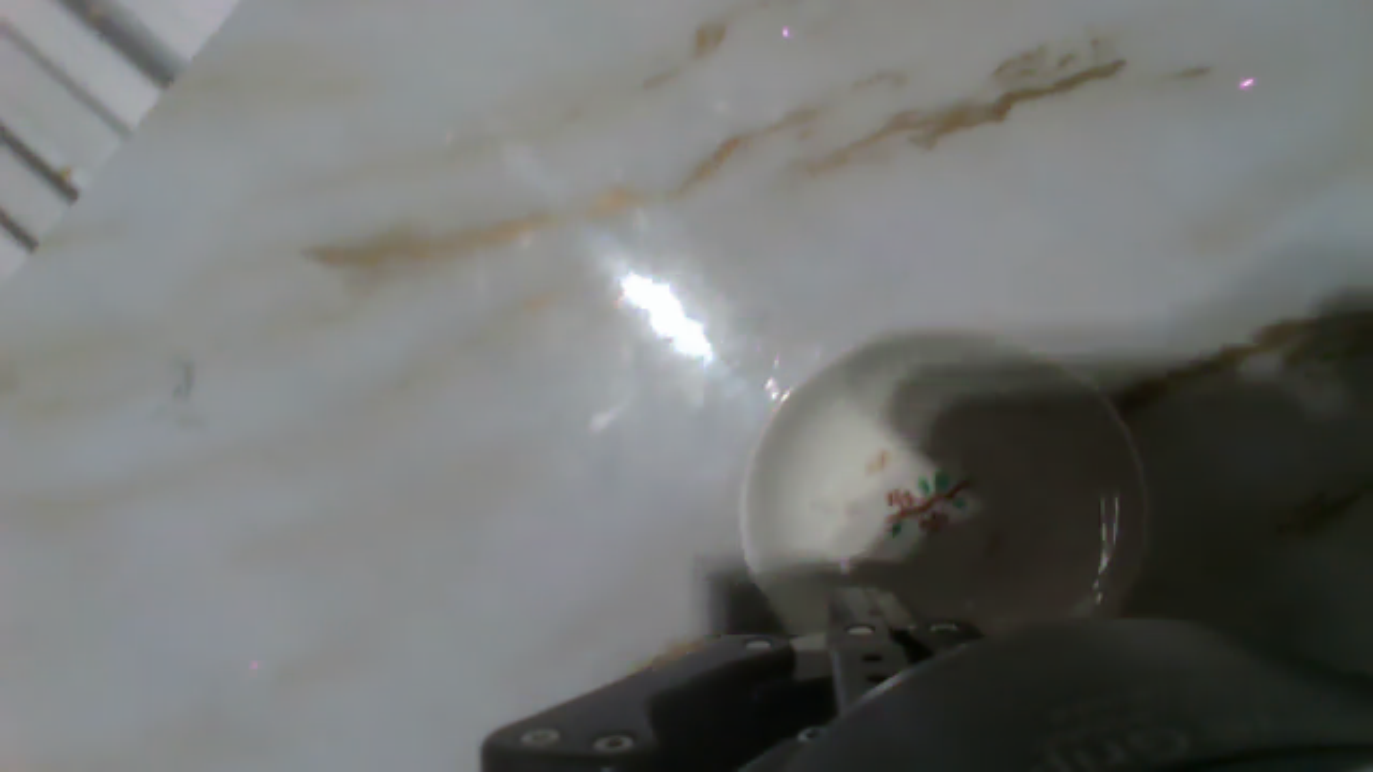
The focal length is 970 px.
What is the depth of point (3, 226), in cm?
28.4
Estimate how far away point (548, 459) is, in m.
0.275
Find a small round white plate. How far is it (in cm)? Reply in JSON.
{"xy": [947, 483], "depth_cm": 26.7}
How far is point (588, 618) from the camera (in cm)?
27.6
